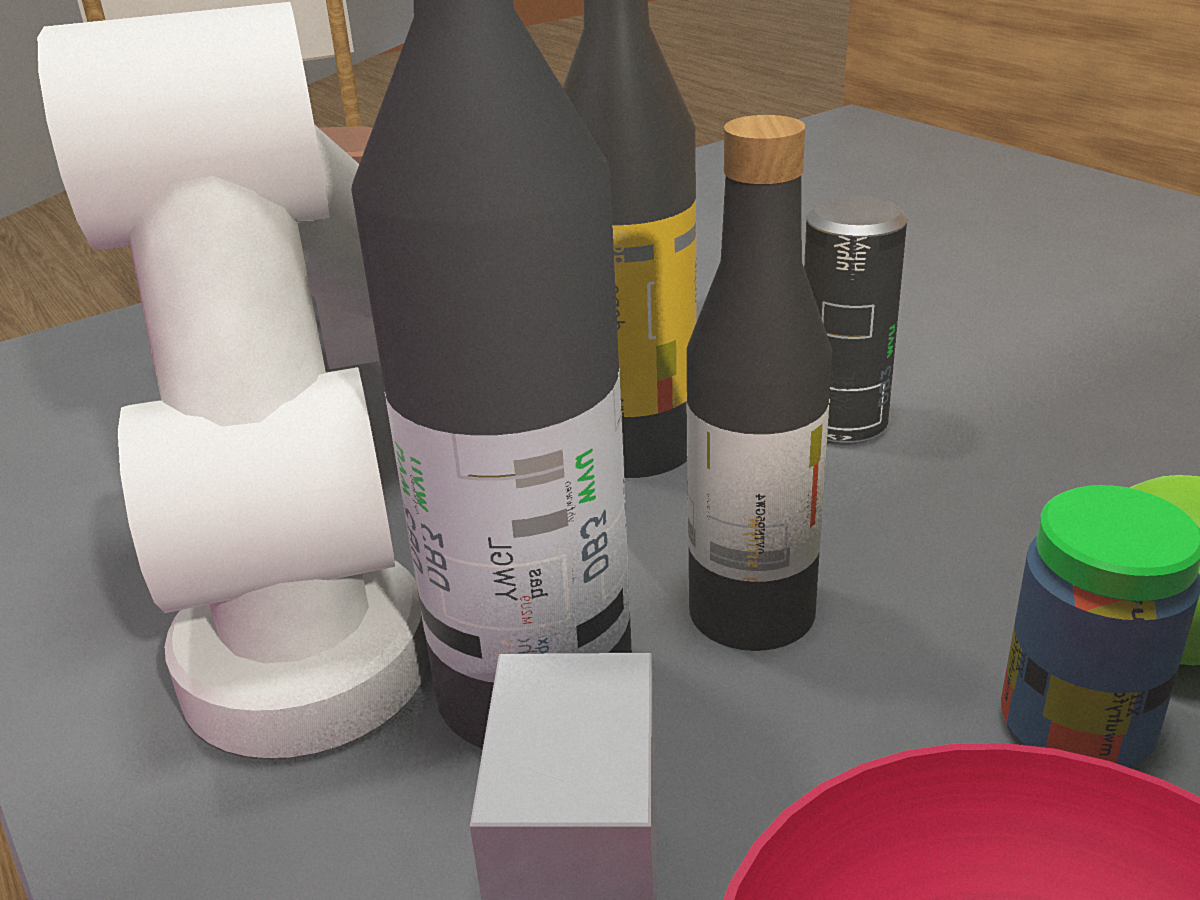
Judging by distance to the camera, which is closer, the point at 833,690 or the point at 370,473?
the point at 370,473

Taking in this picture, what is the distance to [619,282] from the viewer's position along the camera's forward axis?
595mm

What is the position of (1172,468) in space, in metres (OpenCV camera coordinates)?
(0.314, 0.010, 0.639)

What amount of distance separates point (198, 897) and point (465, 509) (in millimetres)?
176

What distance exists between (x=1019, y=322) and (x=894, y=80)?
0.504 m

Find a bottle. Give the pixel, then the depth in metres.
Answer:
(757, 405), 0.463 metres

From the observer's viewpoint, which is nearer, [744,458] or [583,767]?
[583,767]

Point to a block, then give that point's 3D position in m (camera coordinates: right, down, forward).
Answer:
[568, 780], at (-0.010, 0.102, 0.358)

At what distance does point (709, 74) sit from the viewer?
4458 mm

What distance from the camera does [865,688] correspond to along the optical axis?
506 millimetres

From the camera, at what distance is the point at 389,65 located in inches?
190.25

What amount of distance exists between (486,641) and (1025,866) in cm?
20.9

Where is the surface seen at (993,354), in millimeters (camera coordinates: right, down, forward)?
(257, -62, 762)

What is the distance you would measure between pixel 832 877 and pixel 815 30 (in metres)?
5.070

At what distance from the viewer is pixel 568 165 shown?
0.372 meters

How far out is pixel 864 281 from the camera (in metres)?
0.618

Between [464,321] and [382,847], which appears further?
[382,847]

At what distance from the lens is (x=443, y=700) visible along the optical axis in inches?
19.38

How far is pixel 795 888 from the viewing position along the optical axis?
0.382 metres
